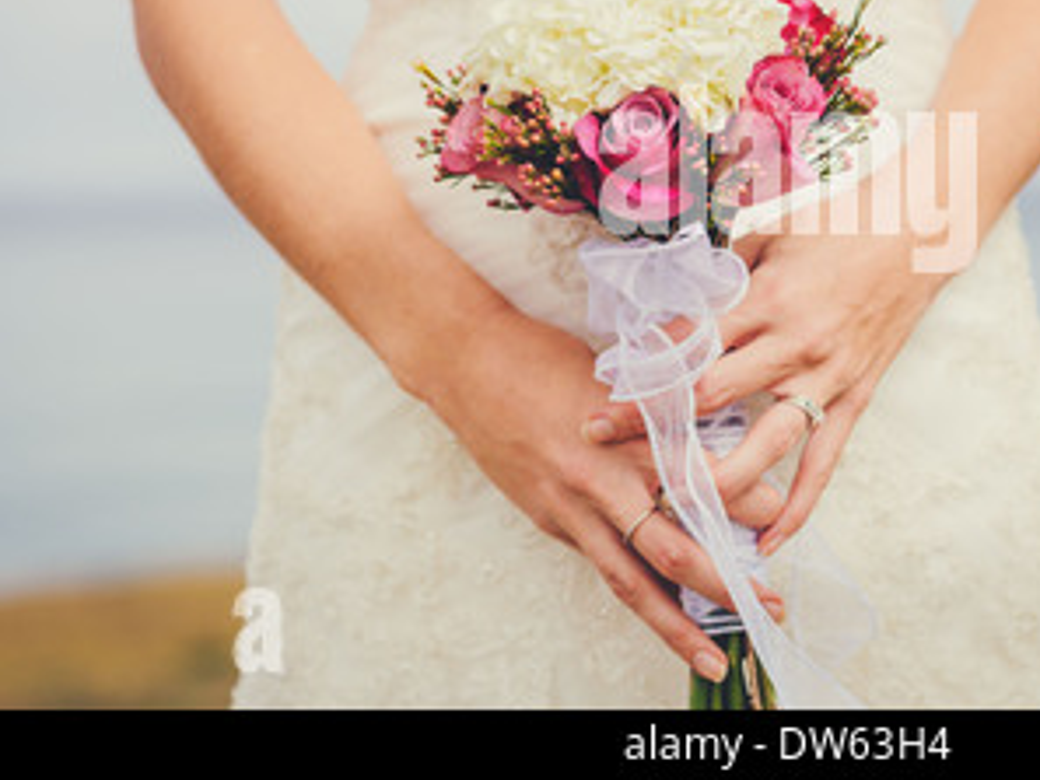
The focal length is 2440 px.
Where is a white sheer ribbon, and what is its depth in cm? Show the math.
Pixel: (681, 442)
Edge pixels: (625, 243), (810, 708)
Apparent span = sqrt((810 - 625)**2 + (708 - 243)**2) = 500 px
Physical span ~ 21.6 cm
Distance = focal length * physical span / apparent span = 2440 * 21.6 / 500 = 105.4 cm
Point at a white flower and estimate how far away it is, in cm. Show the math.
Pixel: (632, 33)
Edge pixels: (470, 54), (782, 19)
Apparent span = sqrt((782 - 470)**2 + (54 - 19)**2) = 314 px
Physical span ~ 12.7 cm
Distance = focal length * physical span / apparent span = 2440 * 12.7 / 314 = 98.7 cm
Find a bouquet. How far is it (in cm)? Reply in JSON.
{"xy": [663, 187], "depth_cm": 99.4}
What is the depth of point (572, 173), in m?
0.997
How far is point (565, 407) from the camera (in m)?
1.088
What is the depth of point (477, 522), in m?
1.183
